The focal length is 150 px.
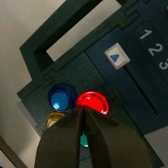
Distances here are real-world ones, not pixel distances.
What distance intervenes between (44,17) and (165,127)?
0.220m

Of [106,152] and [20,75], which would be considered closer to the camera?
[106,152]

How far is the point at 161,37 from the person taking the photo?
4.82 inches

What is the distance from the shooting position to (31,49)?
0.508 ft

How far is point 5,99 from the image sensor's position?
296 mm

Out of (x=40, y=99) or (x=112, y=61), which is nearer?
(x=112, y=61)

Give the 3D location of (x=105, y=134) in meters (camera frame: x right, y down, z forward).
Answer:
(0.011, 0.027, 0.080)

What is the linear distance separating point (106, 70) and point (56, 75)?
0.051m

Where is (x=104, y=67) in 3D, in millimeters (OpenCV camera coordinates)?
(19, -16, 140)

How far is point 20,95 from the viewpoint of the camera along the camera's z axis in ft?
0.571

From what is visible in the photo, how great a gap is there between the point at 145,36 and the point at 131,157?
9.5 centimetres

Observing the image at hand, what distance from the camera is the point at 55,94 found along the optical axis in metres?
0.151

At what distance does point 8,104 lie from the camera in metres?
0.297

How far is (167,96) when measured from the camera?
0.133 metres

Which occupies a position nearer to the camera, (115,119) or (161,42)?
(161,42)

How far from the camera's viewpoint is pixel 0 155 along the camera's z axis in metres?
0.447

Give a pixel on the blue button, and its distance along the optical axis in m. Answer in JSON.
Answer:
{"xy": [61, 98], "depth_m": 0.151}

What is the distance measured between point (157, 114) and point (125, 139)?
0.261 ft
